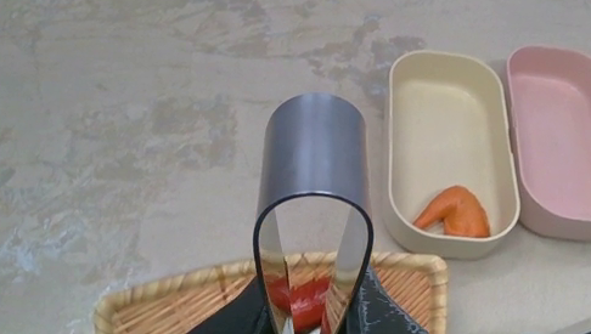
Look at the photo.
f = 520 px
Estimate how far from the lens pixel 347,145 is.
Estimated at 76 millimetres.
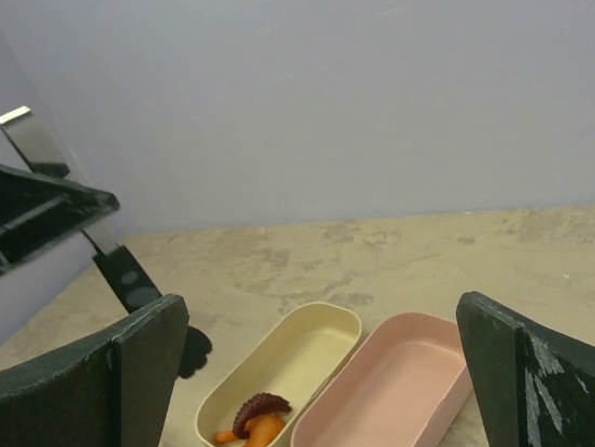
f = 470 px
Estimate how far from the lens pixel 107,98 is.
Estimated at 818 millimetres.
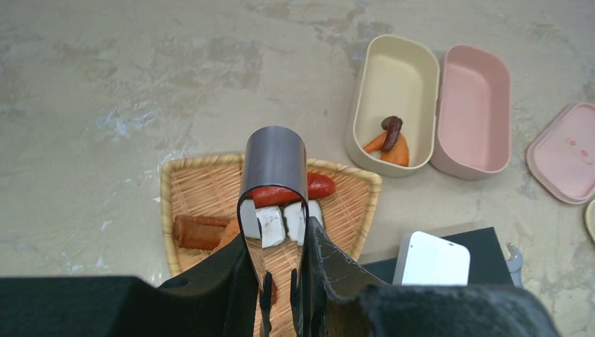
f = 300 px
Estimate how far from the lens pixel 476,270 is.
Estimated at 342 millimetres.
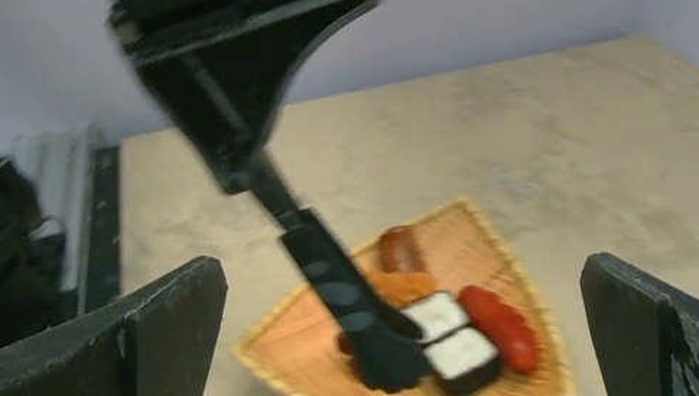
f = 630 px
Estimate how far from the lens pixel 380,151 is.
Estimated at 668 millimetres.
